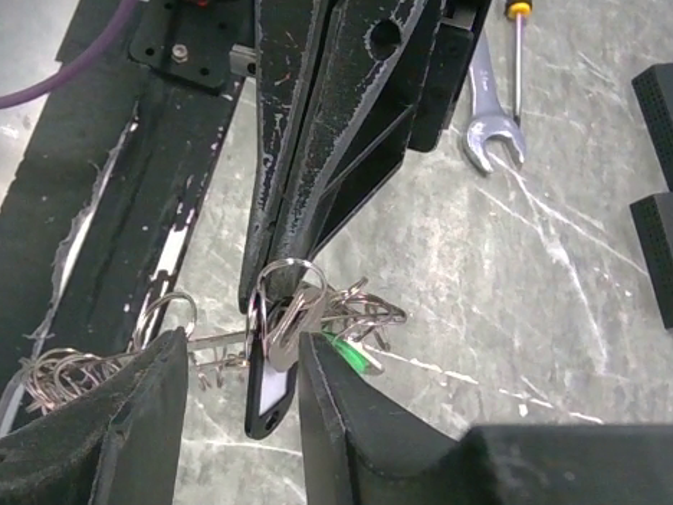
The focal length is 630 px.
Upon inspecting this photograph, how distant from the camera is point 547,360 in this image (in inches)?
18.14

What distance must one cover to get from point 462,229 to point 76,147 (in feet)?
0.909

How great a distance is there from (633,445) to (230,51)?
17.51 inches

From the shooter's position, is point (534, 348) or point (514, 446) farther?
point (534, 348)

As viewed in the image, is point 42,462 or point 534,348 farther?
point 534,348

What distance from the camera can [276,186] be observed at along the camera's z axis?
165mm

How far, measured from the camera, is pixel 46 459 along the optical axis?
0.235ft

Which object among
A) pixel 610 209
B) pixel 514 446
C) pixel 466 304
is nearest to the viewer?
pixel 514 446

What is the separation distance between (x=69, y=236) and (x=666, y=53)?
1.678 ft

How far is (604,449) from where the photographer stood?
35 millimetres

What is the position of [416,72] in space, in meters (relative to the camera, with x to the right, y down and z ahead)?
(0.023, -0.052, 0.187)

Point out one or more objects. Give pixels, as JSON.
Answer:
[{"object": "hanging black-headed key", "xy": [266, 389]}]

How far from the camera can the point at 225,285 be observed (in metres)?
0.410

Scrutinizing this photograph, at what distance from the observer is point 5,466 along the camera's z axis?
0.067 metres

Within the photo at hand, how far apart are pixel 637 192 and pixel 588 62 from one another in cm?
11.5

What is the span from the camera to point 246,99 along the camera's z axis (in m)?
0.448

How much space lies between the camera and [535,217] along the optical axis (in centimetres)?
48.9

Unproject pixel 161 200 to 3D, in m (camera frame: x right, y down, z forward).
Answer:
(-0.118, -0.035, 0.410)
